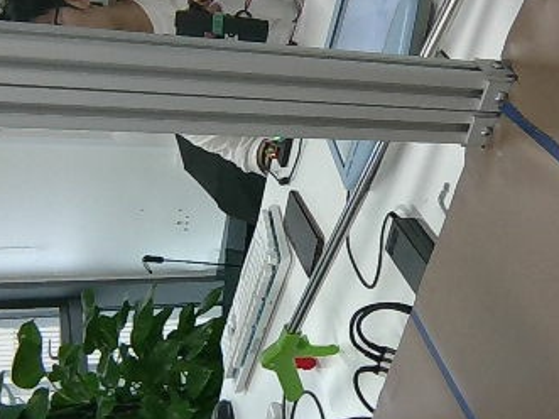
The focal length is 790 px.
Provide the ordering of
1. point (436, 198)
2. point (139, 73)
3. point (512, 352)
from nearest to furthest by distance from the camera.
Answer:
point (139, 73)
point (512, 352)
point (436, 198)

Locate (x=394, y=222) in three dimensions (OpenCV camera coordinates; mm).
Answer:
(133, 15, 906)

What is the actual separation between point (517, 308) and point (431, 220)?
11.36 inches

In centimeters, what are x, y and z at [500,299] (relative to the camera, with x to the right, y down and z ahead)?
(17.7, 7.2, 61.8)

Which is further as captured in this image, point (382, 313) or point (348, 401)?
point (348, 401)

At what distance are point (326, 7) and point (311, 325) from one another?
0.490 m

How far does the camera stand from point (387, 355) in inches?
35.36

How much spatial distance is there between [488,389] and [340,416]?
521 mm

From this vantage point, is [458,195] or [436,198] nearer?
[458,195]

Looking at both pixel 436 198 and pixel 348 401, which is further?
pixel 348 401

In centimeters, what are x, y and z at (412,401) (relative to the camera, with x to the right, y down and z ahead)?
(13.0, 18.8, 76.2)

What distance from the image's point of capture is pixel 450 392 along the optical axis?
695 mm

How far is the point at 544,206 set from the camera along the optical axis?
56.5cm

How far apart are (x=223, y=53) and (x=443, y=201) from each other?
405 mm

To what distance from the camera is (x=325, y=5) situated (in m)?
1.184

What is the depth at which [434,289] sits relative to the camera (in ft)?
2.358

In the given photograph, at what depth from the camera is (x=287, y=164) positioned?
1.349 m

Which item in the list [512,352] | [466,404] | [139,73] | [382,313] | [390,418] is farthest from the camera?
[382,313]

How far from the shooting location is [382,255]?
3.281ft

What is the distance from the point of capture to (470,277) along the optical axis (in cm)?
66.1

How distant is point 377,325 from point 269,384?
506 mm

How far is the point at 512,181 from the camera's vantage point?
601 mm

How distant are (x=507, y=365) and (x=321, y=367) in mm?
615
